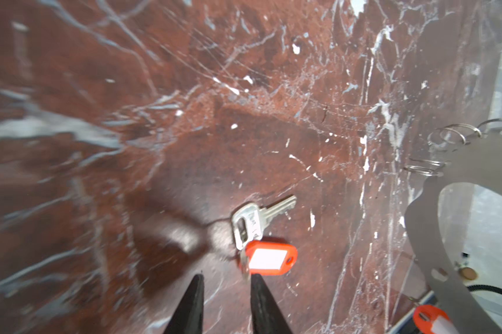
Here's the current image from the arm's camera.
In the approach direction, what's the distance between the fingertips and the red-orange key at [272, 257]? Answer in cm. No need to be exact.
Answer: 3
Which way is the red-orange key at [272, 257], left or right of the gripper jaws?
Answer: right
